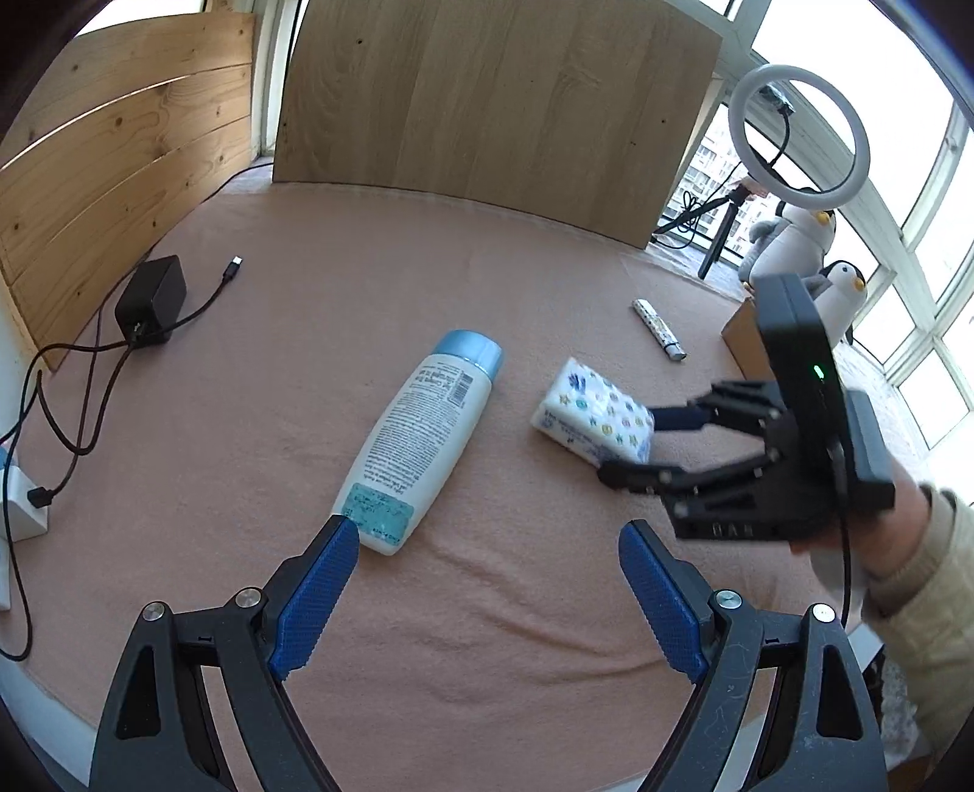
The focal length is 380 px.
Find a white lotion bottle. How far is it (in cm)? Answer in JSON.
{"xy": [411, 452], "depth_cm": 17.6}
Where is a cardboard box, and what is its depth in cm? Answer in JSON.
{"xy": [742, 336], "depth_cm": 37.0}
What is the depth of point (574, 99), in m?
0.343
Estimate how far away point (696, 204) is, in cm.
51.1
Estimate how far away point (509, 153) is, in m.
0.396
